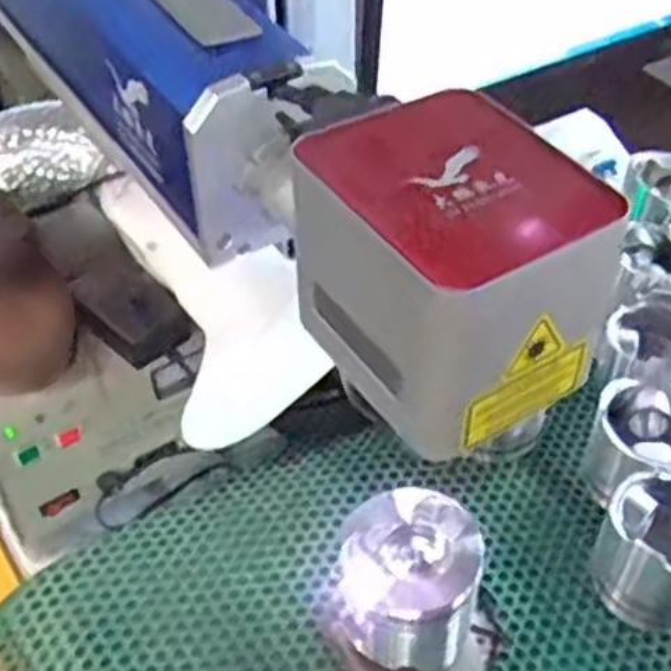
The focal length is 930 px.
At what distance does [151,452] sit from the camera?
759mm

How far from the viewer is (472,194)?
14.69 inches

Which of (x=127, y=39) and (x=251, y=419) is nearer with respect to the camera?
(x=127, y=39)

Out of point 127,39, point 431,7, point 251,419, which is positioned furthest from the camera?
point 431,7

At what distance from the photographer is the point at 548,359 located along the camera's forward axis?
1.281 ft

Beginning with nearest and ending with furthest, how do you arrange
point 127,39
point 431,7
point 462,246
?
point 462,246, point 127,39, point 431,7

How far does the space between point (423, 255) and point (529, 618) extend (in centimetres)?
42.8

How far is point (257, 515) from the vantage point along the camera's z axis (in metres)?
0.749

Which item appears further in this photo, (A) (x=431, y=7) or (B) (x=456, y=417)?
(A) (x=431, y=7)

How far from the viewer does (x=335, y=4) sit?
638 millimetres

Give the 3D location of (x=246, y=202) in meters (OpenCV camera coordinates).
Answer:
(-0.048, -0.072, 0.506)

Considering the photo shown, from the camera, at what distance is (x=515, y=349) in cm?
37.2

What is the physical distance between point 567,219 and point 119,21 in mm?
318

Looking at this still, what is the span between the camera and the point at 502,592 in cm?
69.2

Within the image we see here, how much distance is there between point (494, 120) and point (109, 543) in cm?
48.6

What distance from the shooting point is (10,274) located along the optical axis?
2.302 feet

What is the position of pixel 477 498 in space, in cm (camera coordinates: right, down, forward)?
(11.7, 13.4, 75.4)

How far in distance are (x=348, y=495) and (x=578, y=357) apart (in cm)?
37.7

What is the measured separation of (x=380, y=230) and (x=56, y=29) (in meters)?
0.388

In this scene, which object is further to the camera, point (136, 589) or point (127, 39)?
point (136, 589)

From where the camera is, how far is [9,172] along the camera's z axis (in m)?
0.784

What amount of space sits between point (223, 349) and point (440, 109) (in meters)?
0.280

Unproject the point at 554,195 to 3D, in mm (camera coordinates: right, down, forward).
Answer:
(90, -58, 374)
